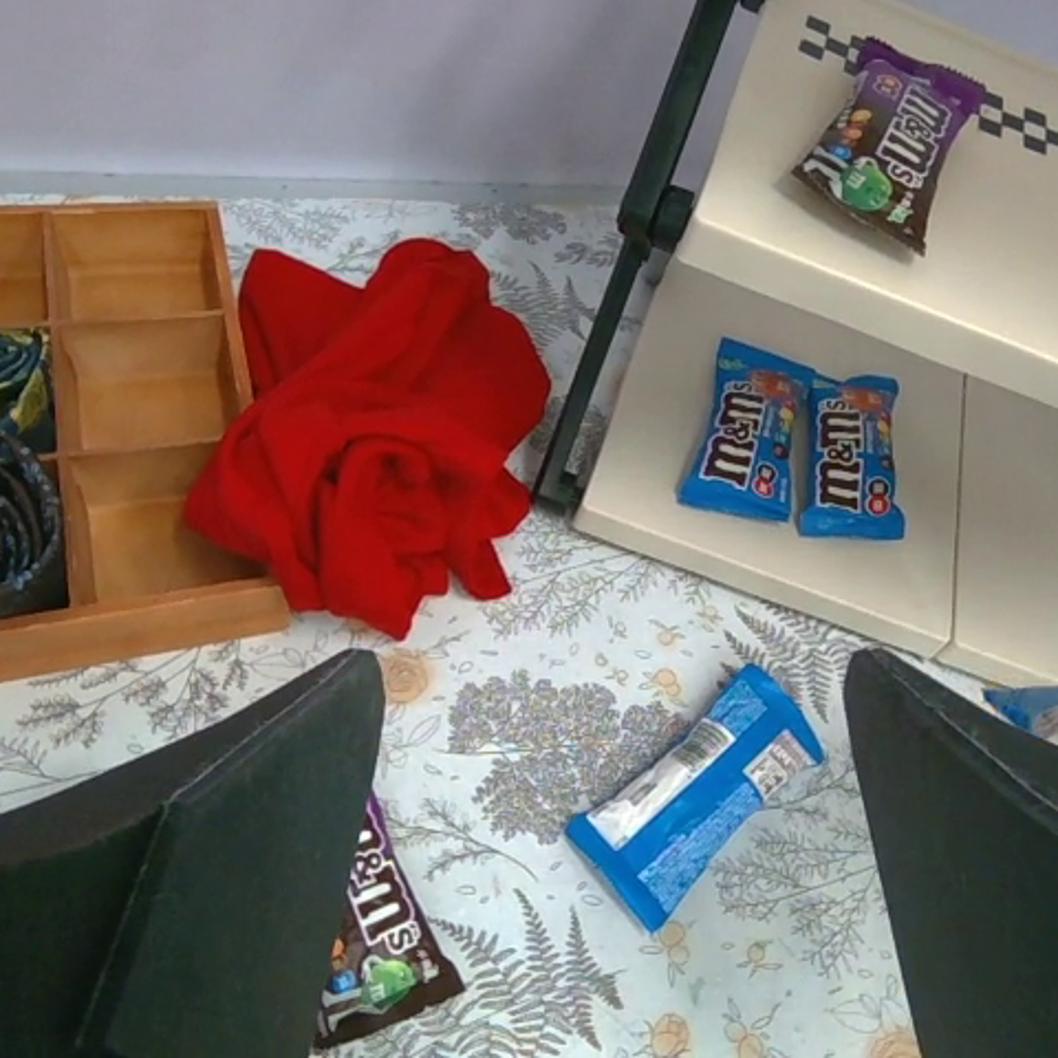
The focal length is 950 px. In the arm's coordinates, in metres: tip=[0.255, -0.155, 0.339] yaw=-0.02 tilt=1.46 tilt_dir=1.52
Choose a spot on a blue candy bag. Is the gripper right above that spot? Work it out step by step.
Blue candy bag: at (651, 836)
Where the gripper would land: (433, 970)
Gap right in the image ≈ 0.097 m
Gap up in the image ≈ 0.063 m
Image right, in the arm's axes = (cos(yaw), sin(yaw)) = (cos(-0.02), sin(-0.02)) = (1.000, -0.020)
Image up, in the arm's axes = (-sin(yaw), cos(yaw)) = (0.020, 1.000)
Move = gap right × image right + gap up × image up = 0.097 × (1.000, -0.020) + 0.063 × (0.020, 1.000) = (0.098, 0.061) m
Goal = tip + move = (0.255, -0.155) + (0.098, 0.061) = (0.353, -0.094) m
Distance to move = √(0.098² + 0.061²) = 0.115 m
Lined up (within 0.02 m)? 0.115 ≥ 0.02, so no
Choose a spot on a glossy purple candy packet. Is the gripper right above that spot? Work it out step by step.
Glossy purple candy packet: at (871, 164)
Where the gripper would land: (433, 970)
Gap right in the image ≈ 0.126 m
Gap up in the image ≈ 0.278 m
Image right, in the arm's axes = (cos(yaw), sin(yaw)) = (cos(-0.02), sin(-0.02)) = (1.000, -0.020)
Image up, in the arm's axes = (-sin(yaw), cos(yaw)) = (0.020, 1.000)
Move = gap right × image right + gap up × image up = 0.126 × (1.000, -0.020) + 0.278 × (0.020, 1.000) = (0.132, 0.275) m
Goal = tip + move = (0.255, -0.155) + (0.132, 0.275) = (0.387, 0.120) m
Distance to move = √(0.132² + 0.275²) = 0.305 m
Lined up (within 0.02 m)? 0.305 ≥ 0.02, so no
